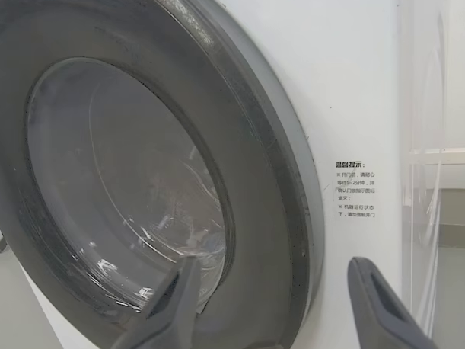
The side of the image the printed notice must move toward to reach the washing machine at (162, 65) is the left.
Vertical direction of the printed notice from the washing machine at (162, 65) in the frame: down
